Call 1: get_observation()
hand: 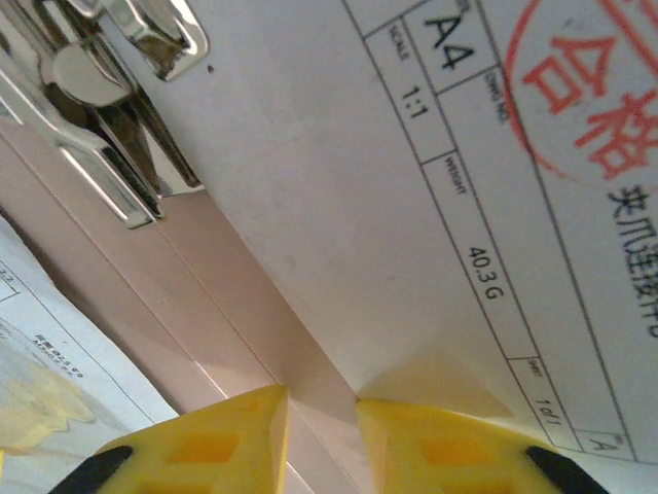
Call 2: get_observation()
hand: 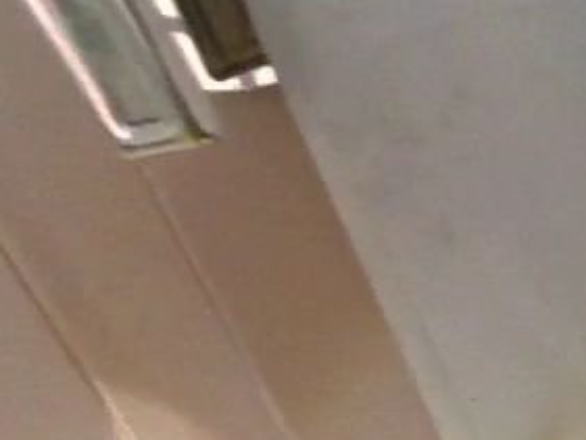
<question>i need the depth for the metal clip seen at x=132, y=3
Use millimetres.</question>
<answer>63 mm</answer>
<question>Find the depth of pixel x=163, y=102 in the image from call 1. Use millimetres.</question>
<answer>57 mm</answer>
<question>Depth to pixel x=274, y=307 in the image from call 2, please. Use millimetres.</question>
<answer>82 mm</answer>
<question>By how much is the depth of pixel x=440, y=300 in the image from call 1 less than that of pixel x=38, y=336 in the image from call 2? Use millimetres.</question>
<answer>35 mm</answer>
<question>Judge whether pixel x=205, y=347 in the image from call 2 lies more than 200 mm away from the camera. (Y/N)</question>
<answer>N</answer>
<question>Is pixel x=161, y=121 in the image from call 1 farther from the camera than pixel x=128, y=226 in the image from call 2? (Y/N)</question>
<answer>N</answer>
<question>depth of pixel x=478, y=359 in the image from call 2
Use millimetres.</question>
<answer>76 mm</answer>
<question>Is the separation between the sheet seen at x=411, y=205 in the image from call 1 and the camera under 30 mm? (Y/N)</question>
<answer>N</answer>
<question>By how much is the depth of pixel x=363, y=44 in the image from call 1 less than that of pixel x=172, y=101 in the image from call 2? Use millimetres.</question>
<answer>24 mm</answer>
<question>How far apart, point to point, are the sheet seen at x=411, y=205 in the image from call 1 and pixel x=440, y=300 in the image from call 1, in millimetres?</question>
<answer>17 mm</answer>
